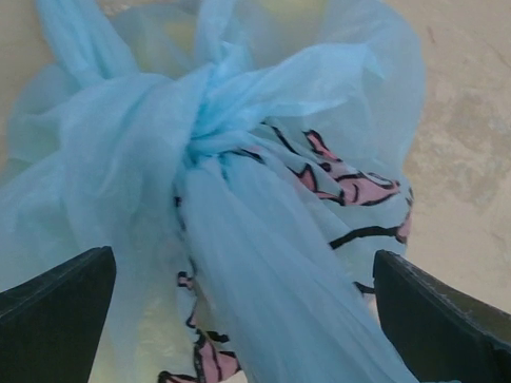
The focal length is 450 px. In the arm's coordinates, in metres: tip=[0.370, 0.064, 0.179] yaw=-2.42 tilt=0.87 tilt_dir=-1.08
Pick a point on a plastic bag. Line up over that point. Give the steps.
Plastic bag: pixel (211, 128)
Where the gripper would land: (241, 259)
Gap right in the image ≈ -0.007 m
Gap up in the image ≈ 0.045 m
Image right, in the arm's axes = (cos(yaw), sin(yaw)) = (cos(-2.42), sin(-2.42)) = (-0.751, -0.661)
Image up, in the arm's axes = (-sin(yaw), cos(yaw)) = (0.661, -0.751)
Move = gap right × image right + gap up × image up = -0.007 × (-0.751, -0.661) + 0.045 × (0.661, -0.751) = (0.035, -0.029) m
Goal = tip + move = (0.370, 0.064) + (0.035, -0.029) = (0.405, 0.035) m
Distance to move = √(0.035² + (-0.029)²) = 0.045 m
Lined up already (within 0.02 m)? 0.045 ≥ 0.02, so no
